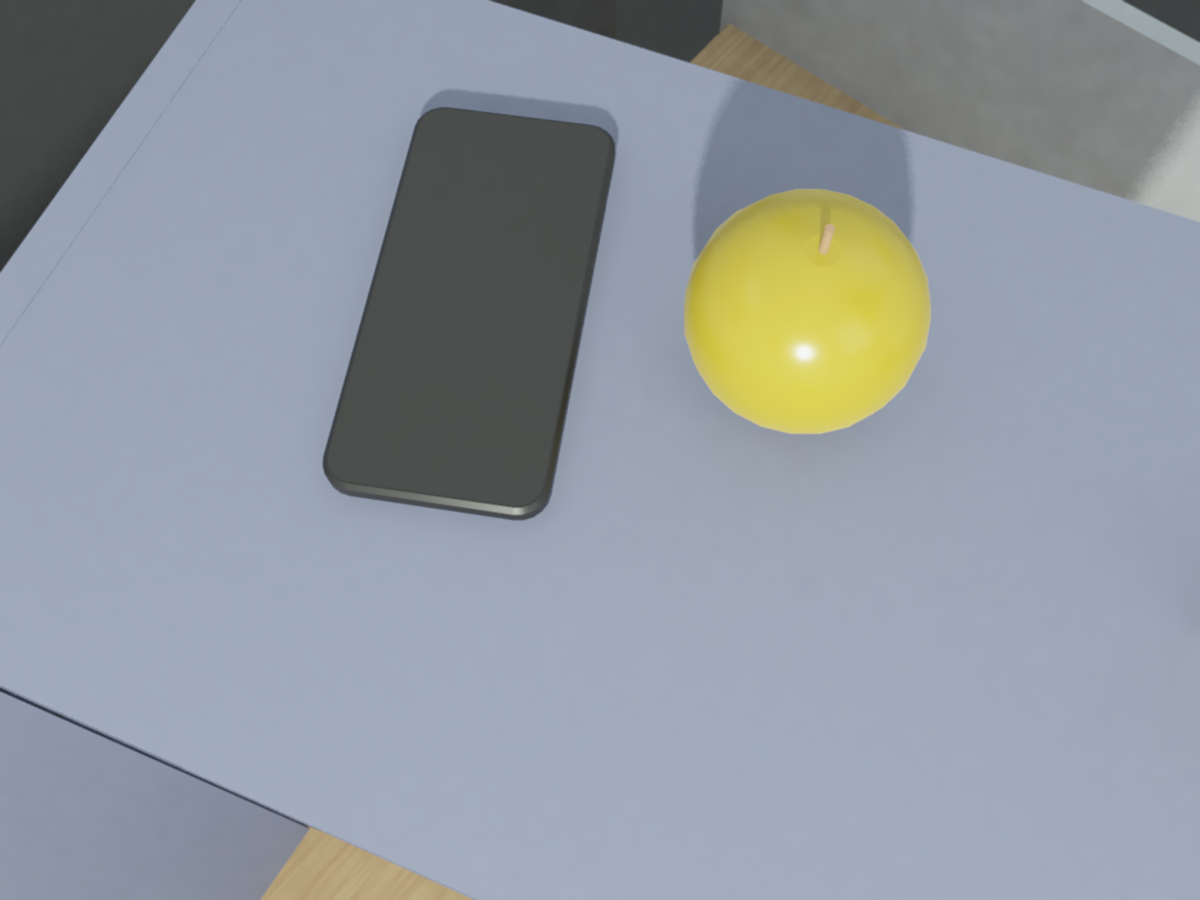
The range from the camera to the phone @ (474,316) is 363 millimetres.
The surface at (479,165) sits 386 millimetres from the camera.
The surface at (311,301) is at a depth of 376 millimetres.
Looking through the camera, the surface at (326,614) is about 334 millimetres away.
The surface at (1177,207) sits 1023 millimetres from the camera.
